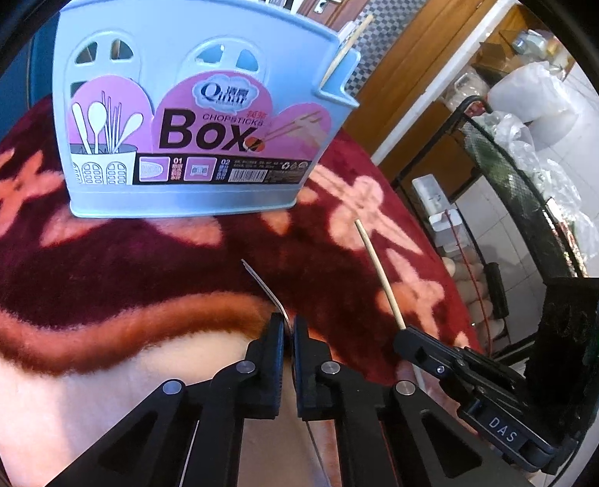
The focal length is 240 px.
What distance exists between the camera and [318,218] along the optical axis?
0.214 meters

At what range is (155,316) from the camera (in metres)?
0.099

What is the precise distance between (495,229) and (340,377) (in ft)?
2.286

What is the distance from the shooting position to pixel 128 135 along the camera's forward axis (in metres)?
0.089

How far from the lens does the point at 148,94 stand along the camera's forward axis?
3.03 inches

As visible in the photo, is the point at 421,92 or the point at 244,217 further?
the point at 421,92

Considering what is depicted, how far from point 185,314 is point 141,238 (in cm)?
5.8

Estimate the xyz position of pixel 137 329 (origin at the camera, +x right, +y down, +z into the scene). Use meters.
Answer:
(-0.078, 0.041, 0.090)

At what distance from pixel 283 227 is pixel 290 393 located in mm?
122

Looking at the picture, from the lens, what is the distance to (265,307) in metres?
0.132

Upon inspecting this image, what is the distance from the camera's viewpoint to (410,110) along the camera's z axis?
1.199 metres

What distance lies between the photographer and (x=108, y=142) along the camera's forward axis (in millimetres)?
85

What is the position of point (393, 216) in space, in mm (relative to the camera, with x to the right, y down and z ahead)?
(121, -36, 291)

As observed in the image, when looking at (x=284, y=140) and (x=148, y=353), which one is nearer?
(x=148, y=353)

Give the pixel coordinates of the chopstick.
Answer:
(379,274)

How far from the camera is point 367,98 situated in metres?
1.213

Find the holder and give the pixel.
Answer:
(188, 109)

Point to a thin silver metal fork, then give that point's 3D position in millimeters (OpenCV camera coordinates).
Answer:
(266, 289), at (-20, 27, 139)

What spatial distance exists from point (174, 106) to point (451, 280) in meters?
0.327

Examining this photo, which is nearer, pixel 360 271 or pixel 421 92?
pixel 360 271
